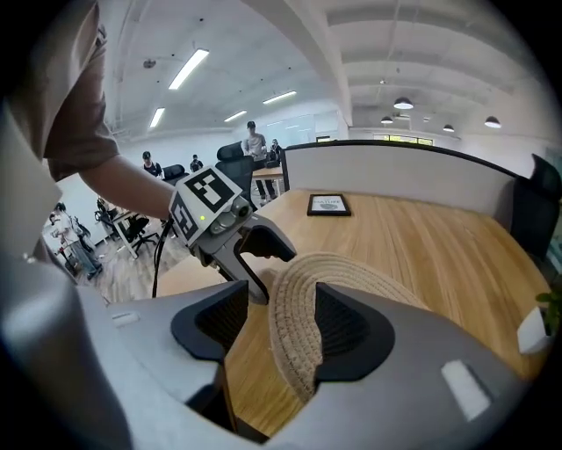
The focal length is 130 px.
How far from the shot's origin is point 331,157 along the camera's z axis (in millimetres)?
618

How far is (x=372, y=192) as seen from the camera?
1.898 ft

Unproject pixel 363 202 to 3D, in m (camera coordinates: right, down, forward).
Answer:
(0.358, -0.077, 0.506)

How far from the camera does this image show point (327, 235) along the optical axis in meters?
0.35

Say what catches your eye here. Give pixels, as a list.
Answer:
- lid [294,338]

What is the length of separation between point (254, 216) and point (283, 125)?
596.4cm

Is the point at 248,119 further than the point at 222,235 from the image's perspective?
Yes

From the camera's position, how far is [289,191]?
2.561ft

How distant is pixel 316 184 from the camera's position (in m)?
0.73

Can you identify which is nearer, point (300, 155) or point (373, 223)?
point (373, 223)

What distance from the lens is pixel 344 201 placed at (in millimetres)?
516

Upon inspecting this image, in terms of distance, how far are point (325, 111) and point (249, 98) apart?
3184 millimetres

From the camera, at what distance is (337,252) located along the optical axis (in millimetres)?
288

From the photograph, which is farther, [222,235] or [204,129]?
[204,129]

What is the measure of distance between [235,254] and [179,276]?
0.781ft

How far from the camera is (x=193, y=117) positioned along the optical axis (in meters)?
4.15

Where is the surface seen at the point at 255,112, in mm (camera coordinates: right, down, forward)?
(-1047, -4783, 4833)

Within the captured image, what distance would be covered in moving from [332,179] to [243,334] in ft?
2.37
